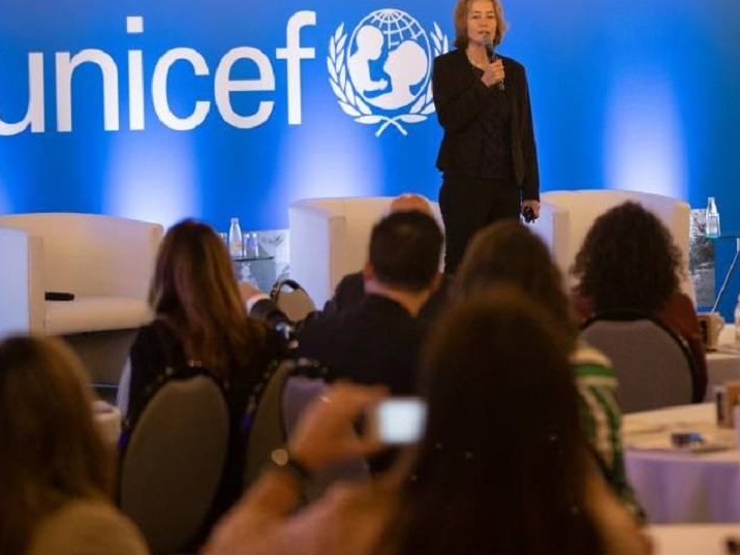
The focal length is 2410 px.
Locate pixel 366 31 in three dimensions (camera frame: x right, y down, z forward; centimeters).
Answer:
(-2, -158, 1545)

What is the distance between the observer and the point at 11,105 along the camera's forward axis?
15.0 metres

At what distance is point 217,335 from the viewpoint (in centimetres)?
647

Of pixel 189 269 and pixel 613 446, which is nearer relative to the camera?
pixel 613 446

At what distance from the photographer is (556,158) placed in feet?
51.7

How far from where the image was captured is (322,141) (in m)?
15.5

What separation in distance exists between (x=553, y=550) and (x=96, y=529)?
76cm

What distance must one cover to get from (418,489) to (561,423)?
0.59 feet

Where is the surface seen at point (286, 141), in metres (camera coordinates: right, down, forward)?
(-0.53, -0.87, 15.39)

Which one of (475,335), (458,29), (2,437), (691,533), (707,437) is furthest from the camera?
(458,29)

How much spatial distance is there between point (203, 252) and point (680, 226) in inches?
309

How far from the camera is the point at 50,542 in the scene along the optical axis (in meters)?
3.19

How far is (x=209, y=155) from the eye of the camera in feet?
50.2

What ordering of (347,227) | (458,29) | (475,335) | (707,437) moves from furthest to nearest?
(347,227) > (458,29) > (707,437) > (475,335)

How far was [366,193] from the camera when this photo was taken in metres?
15.5

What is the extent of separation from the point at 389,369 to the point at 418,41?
10.5 m

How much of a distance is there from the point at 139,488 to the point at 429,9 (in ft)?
31.7

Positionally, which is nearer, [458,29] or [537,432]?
[537,432]

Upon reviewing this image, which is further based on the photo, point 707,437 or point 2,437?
point 707,437

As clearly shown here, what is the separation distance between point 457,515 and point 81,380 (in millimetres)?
825

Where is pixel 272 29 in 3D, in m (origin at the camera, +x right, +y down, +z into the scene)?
(-0.62, -1.58, 15.33)

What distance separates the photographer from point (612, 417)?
4790 millimetres

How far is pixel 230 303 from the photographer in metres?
6.53
